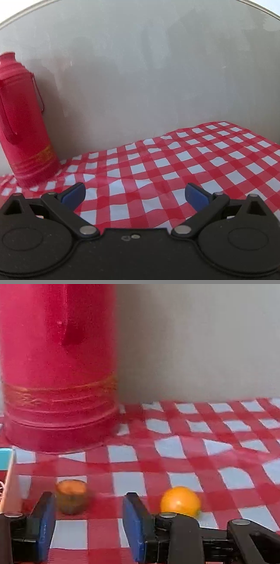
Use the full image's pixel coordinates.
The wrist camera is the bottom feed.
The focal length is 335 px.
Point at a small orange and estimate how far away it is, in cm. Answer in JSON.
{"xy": [180, 501], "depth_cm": 26.0}
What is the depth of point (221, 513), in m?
0.277
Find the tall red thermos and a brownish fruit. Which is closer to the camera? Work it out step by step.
Tall red thermos: at (59, 312), depth ≈ 31.5 cm
Brownish fruit: at (73, 496), depth ≈ 27.8 cm
Comparison: 27.8 < 31.5
Answer: brownish fruit
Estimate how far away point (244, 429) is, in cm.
41.3
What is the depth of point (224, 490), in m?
0.305
